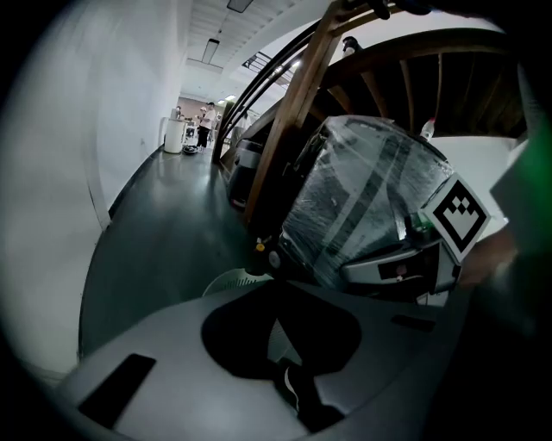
### Depth check: is point column 231, row 217 in front of point column 183, row 133 from the camera's point of view?
yes

### Depth check: is point column 198, row 109 in front of point column 384, row 174 from the camera's point of view?
no

### Depth check: is point column 322, row 201 in front of point column 216, row 146 from the camera's point of view?
yes

### Compute the depth of point column 345, row 228 in camera coordinates. (Unit: metres)
0.52

